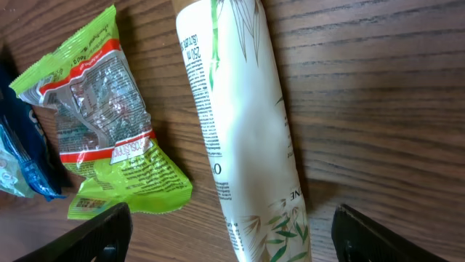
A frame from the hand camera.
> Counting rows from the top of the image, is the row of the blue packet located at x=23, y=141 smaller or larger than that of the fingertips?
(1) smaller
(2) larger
1
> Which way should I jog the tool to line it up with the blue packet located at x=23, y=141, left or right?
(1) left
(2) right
1
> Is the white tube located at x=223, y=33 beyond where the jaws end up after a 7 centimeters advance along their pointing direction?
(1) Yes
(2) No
2
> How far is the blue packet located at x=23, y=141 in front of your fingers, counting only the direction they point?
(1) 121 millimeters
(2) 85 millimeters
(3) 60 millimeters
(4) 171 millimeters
4
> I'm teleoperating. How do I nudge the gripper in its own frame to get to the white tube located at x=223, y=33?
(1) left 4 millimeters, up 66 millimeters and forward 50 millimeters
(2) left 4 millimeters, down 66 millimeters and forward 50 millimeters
1
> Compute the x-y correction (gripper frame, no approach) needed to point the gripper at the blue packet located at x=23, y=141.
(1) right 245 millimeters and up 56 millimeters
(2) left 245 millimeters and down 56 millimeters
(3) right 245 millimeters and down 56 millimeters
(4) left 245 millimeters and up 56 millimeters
2
